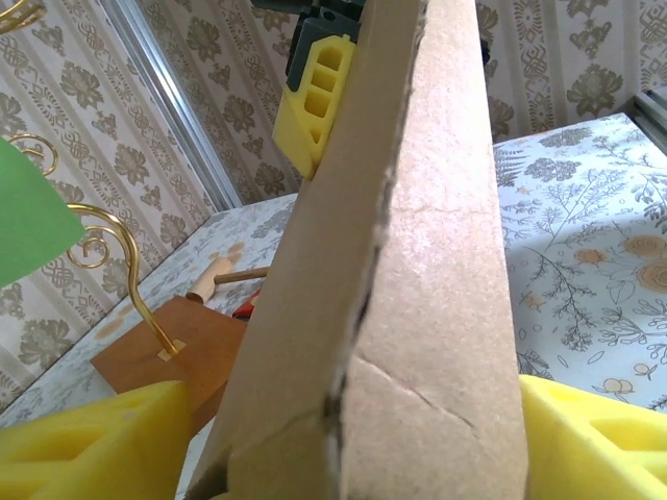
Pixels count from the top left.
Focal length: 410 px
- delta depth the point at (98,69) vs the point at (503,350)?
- The point at (98,69) is more remote from the camera than the point at (503,350) by 580 millimeters.
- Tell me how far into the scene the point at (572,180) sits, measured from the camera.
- The distance from the camera to the point at (572,180) is 430 millimeters.
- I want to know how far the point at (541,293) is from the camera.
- The z-distance from the camera to the point at (541,293) is 309 millimeters.
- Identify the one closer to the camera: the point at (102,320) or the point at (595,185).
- Weighing the point at (102,320) against the point at (595,185) for camera distance, the nearer is the point at (595,185).
